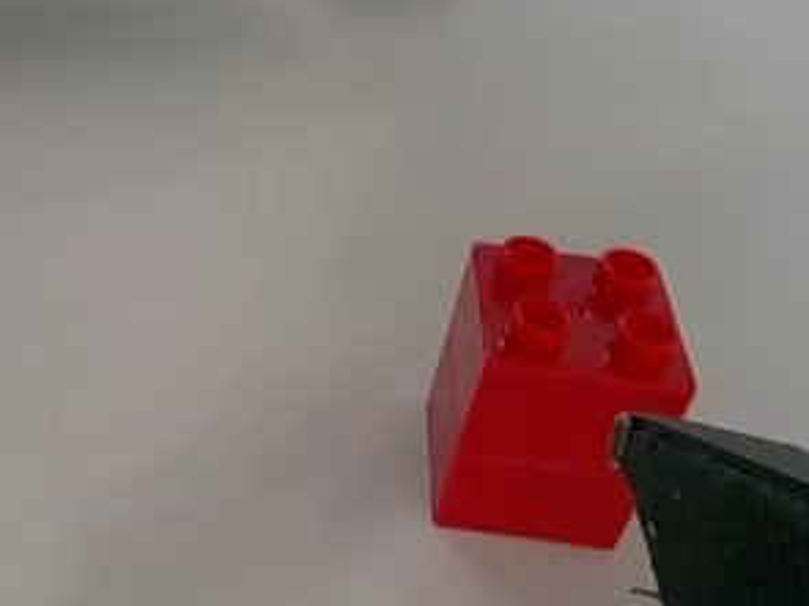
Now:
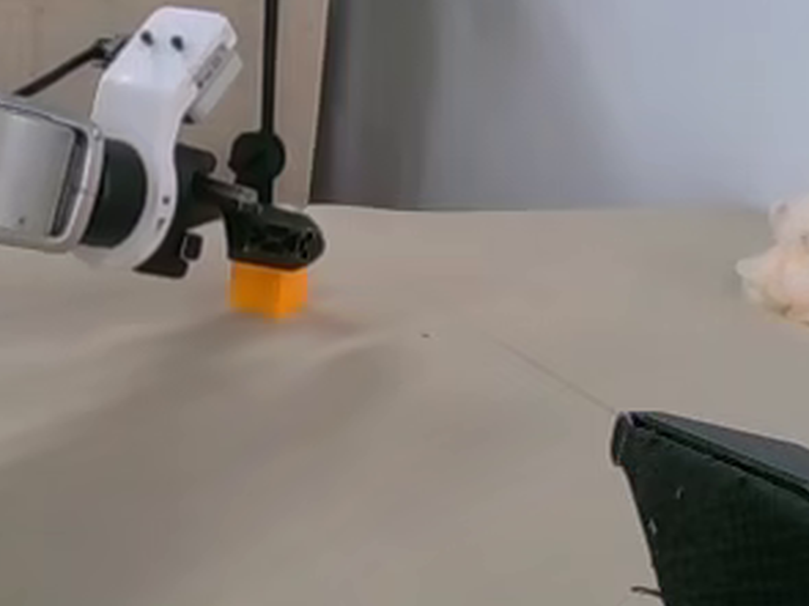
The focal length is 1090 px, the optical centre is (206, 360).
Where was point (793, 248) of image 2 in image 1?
out of view
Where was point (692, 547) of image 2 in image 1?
on the gripper
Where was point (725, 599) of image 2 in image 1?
on the gripper
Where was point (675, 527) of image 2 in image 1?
on the gripper
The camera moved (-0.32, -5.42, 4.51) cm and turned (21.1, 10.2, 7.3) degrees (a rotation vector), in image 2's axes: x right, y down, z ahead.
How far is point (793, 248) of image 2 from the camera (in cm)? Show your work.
In image 1: out of view, so can't triangulate
Depth by eye ≈ 63.4 cm
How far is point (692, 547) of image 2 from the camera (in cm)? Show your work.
In image 1: it moves with the camera, so can't triangulate
Depth by eye ≈ 9.1 cm
